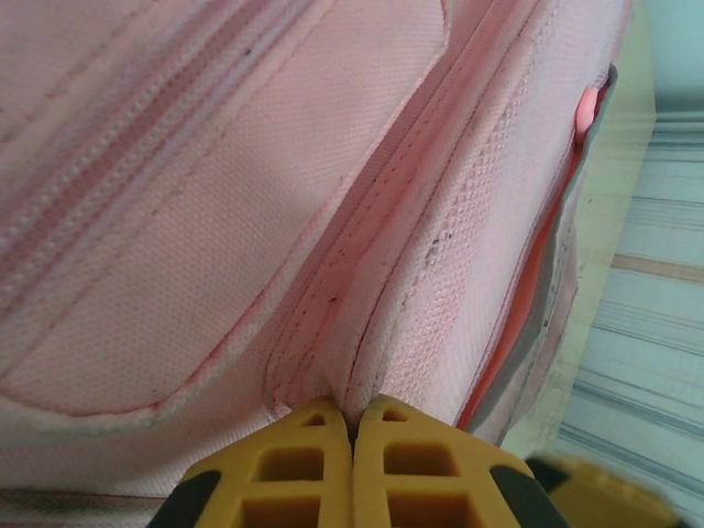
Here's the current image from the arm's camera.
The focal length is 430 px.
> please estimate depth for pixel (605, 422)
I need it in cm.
66.4 cm
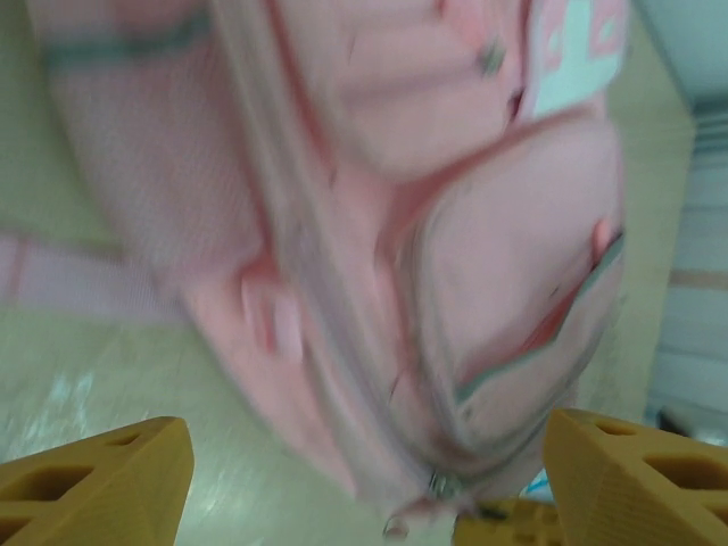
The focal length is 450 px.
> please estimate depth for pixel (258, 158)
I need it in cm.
15.9 cm
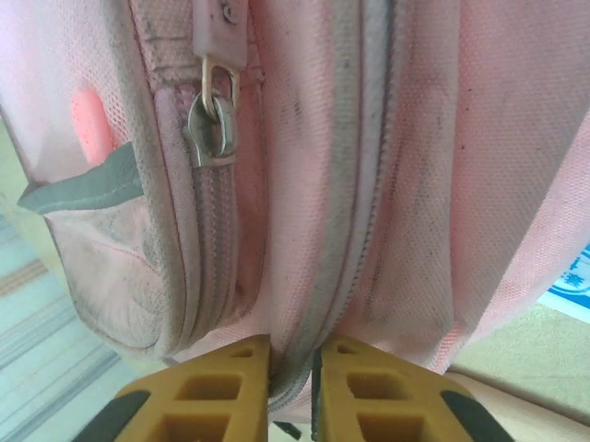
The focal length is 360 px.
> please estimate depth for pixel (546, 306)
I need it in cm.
15.2 cm
